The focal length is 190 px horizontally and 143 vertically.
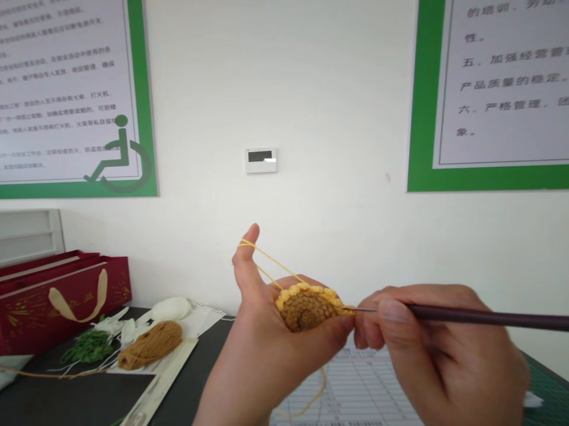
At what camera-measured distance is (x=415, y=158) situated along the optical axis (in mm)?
484

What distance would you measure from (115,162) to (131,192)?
0.13 m

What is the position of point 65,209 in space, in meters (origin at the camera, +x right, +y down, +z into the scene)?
(-0.760, -0.015, 0.555)

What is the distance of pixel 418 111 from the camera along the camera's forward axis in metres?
0.47

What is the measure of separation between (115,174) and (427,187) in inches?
33.75

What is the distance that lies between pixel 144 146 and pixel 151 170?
9.2cm

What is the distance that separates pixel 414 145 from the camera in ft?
1.57

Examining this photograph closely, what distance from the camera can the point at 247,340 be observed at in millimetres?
125

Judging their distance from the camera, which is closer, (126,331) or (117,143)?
(126,331)

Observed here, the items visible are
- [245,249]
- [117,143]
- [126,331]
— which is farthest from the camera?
[117,143]

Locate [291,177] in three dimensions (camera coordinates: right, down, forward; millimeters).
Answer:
(13, -125, 504)

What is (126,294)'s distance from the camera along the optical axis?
57.8cm

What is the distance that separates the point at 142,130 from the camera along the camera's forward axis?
48.2cm

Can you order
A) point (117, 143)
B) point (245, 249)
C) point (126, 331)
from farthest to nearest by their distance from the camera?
point (117, 143) > point (126, 331) > point (245, 249)

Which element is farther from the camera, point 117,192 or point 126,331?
point 117,192

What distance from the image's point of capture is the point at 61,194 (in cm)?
54.4

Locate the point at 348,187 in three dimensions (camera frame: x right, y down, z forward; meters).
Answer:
(0.158, -0.087, 0.505)

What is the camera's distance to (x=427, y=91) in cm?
45.5

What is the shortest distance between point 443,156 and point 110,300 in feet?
3.46

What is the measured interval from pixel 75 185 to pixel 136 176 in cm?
24.6

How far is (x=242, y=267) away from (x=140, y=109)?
0.66 metres

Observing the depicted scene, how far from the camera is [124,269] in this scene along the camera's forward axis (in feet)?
1.85
